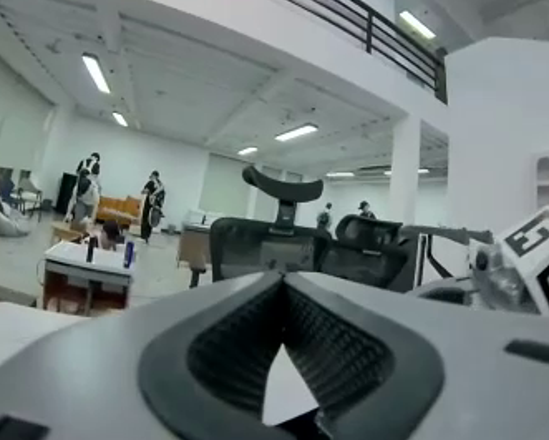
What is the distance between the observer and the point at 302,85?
2.660m

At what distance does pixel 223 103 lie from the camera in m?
3.550

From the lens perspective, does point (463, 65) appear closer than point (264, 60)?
No

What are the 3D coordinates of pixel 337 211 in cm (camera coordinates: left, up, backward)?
(-128.2, 14.3, -506.4)

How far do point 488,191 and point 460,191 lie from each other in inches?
14.60

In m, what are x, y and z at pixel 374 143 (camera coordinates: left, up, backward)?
(-1.786, 1.303, -4.108)

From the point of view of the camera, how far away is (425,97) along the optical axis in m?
2.502

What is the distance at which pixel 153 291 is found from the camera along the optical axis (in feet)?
9.996

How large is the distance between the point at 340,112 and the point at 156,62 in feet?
8.469

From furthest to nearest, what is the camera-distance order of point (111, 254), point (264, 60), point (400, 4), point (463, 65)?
point (400, 4)
point (463, 65)
point (264, 60)
point (111, 254)

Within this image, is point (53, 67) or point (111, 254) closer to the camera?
point (111, 254)

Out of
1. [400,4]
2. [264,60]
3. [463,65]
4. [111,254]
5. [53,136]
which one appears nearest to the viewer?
[111,254]

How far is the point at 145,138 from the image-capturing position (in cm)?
506.0

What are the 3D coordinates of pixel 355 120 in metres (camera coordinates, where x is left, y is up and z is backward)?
(-1.239, 1.462, -3.437)

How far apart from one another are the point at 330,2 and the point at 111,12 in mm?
2290

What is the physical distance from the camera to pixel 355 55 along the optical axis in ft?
6.613

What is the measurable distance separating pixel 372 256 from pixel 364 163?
3802 millimetres

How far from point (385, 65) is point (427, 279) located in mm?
2151

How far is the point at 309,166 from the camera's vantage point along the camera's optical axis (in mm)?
5063

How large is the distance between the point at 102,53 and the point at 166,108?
1.811m

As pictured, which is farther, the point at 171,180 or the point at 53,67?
the point at 171,180

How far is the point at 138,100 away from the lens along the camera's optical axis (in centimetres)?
389.0

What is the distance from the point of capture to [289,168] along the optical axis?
5136mm
